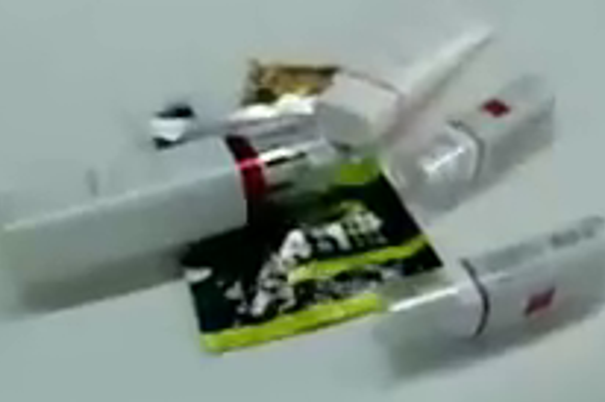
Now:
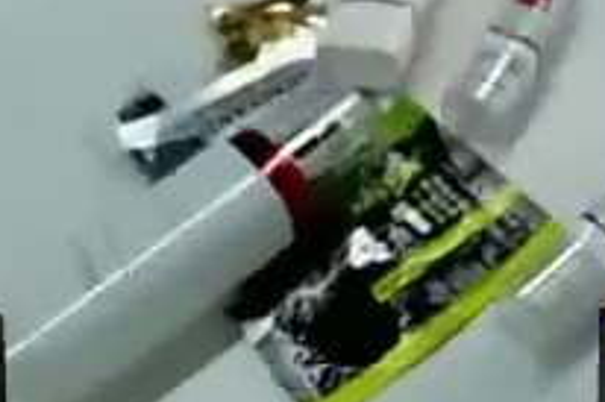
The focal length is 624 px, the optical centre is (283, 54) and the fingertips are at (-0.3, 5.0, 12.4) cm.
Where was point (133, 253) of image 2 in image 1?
[120, 191]
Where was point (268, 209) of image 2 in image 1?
[231, 195]
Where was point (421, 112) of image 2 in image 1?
[378, 170]
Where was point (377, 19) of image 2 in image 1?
[367, 94]
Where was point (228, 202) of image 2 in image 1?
[204, 179]
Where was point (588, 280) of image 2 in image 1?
[445, 311]
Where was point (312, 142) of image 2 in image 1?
[281, 159]
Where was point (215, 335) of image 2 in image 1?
[163, 270]
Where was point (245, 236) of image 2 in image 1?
[208, 208]
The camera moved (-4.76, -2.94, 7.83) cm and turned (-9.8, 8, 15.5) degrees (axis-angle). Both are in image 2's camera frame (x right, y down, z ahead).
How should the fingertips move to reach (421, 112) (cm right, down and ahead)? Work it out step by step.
In image 1: (378, 170)
Lens distortion: small
Corrected for the turn = (378, 170) rotated by (9.8, -8, -15.5) degrees = (303, 45)
Parallax in x = 303 − 421 = -118 px
Pixels from centre = 303 − 283 = 20 px
Depth = (focal length × move right − pixels from centre × move ahead) ÷ parallax = (624 × (-4.76) − 20 × 7.83) ÷ (-118) = (-2970.24 − 156.6) ÷ (-118) = -3126.84 ÷ (-118) = 26.5 cm
Right of the camera = (x − centre x) × depth ÷ focal length = (421 − 283) × 26.5 ÷ 624 = 5.9 cm
Down from the camera = (y − centre y) × depth ÷ focal length = (112 − 54) × 26.5 ÷ 624 = 2.5 cm
From the fingertips = (right, down, depth) − fingertips = (5.9, 2.5, 26.5) − (-0.3, 5.0, 12.4) = (6.2, -2.5, 14.1) cm
If I closed now, would that point be between the fingertips? no
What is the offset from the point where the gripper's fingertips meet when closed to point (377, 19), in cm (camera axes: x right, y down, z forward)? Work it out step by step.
In image 1: (367, 94)
Lens distortion: small
Corrected for the turn = (367, 94) rotated by (9.8, -8, -15.5) degrees = (274, -24)
Parallax in x = 274 − 377 = -103 px
Pixels from centre = 274 − 283 = -9 px
Depth = (focal length × move right − pixels from centre × move ahead) ÷ parallax = (624 × (-4.76) − (-9) × 7.83) ÷ (-103) = (-2970.24 − (-70.47)) ÷ (-103) = -2899.77 ÷ (-103) = 28.2 cm
Right of the camera = (x − centre x) × depth ÷ focal length = (377 − 283) × 28.2 ÷ 624 = 4.2 cm
Down from the camera = (y − centre y) × depth ÷ focal length = (19 − 54) × 28.2 ÷ 624 = -1.6 cm
From the fingertips = (right, down, depth) − fingertips = (4.2, -1.6, 28.2) − (-0.3, 5.0, 12.4) = (4.5, -6.6, 15.8) cm
If I closed now, would that point be between the fingertips? no
